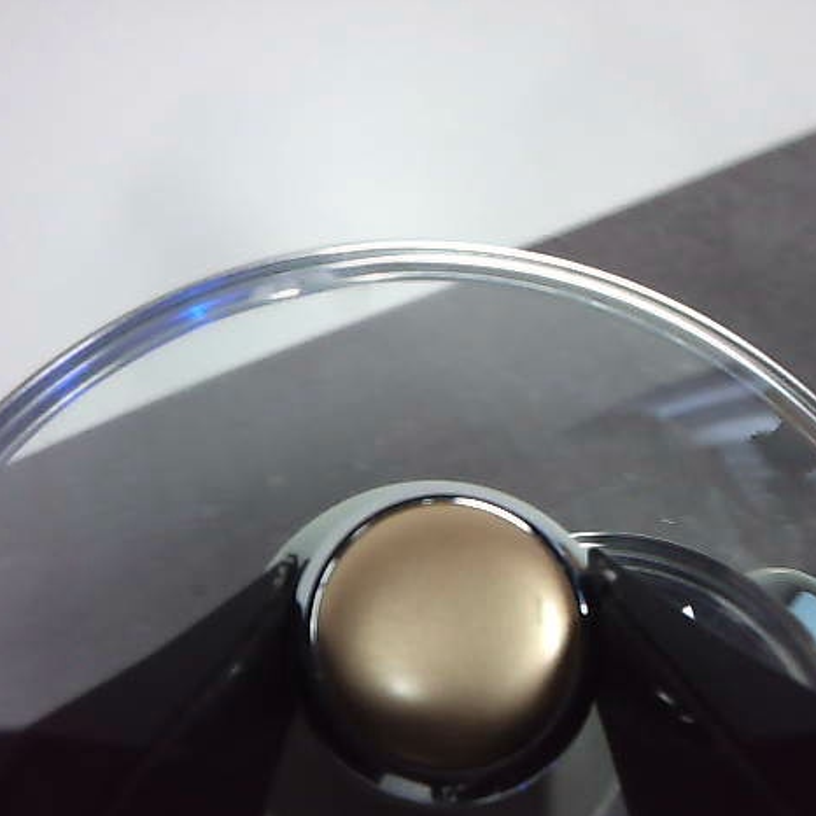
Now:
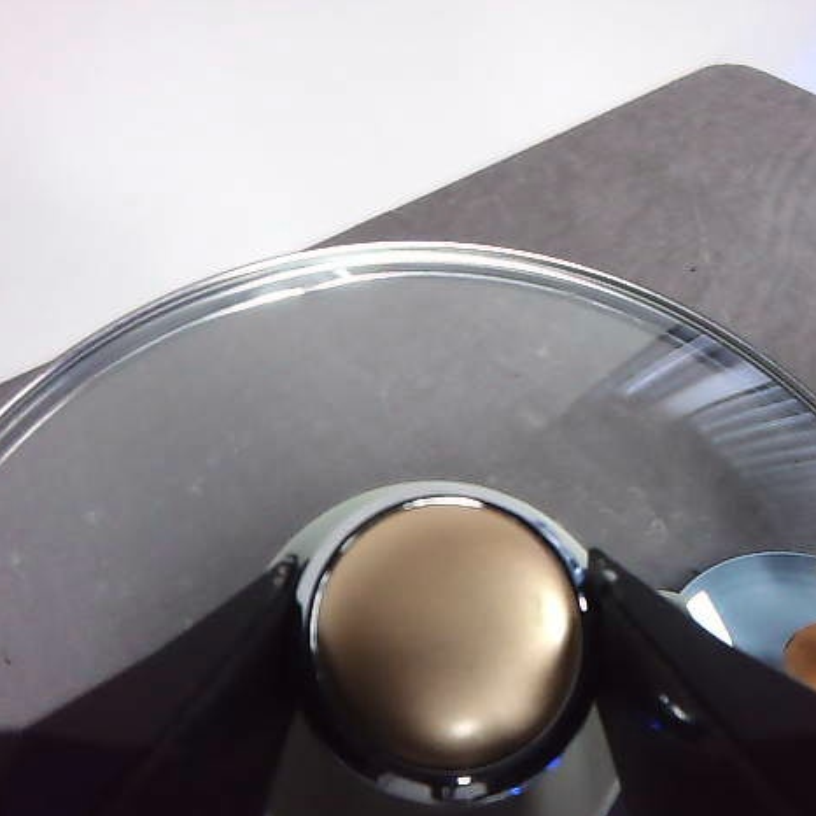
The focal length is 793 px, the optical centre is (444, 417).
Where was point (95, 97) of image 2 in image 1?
[314, 131]
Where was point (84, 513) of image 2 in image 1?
[278, 476]
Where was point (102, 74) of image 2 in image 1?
[321, 112]
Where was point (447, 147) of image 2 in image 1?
[610, 178]
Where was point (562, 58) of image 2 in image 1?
[728, 96]
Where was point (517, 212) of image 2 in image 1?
[674, 239]
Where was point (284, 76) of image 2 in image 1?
[468, 114]
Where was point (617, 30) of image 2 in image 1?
[784, 70]
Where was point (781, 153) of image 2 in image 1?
out of view
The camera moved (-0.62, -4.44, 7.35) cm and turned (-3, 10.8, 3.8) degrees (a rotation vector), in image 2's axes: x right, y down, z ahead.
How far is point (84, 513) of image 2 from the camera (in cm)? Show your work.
Same point in image 1: (278, 476)
Lens distortion: small
Corrected for the turn = (278, 476) rotated by (3, -10.8, -3.8) degrees = (118, 453)
Shift in y = 453 − 513 = -60 px
Pixels from centre = 453 − 417 = 36 px
Depth = (focal length × move down − pixels from centre × move ahead) / shift = (793 × (-4.44) − 36 × 7.35) / (-60) = (-3520.92 − 264.6) / (-60) = -3785.52 / (-60) = 63.1 cm
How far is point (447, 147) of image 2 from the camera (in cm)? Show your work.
Same point in image 1: (610, 178)
Lens distortion: small
Corrected for the turn = (610, 178) rotated by (3, -10.8, -3.8) degrees = (442, 131)
Shift in y = 131 − 147 = -16 px
Pixels from centre = 131 − 417 = -286 px
Depth = (focal length × move down − pixels from centre × move ahead) / shift = (793 × (-4.44) − (-286) × 7.35) / (-16) = (-3520.92 − (-2102.1)) / (-16) = -1418.82 / (-16) = 88.7 cm
